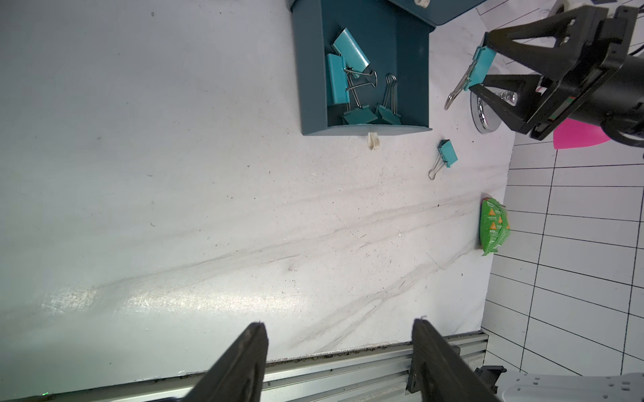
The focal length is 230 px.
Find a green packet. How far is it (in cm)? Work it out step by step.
Location: (495, 225)
Opposite edges: (479, 226), (509, 226)
Size in pixels = 509 - 479 = 30 px
Actual size: about 8.4 cm
Distance from the camera = focal length * actual size / size in pixels = 230 * 8.4 / 30 = 64.4 cm
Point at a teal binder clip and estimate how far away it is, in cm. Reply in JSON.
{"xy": [446, 149], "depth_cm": 46.5}
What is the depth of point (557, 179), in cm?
67.5
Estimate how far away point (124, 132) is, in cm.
18.8
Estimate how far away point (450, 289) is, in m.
0.552
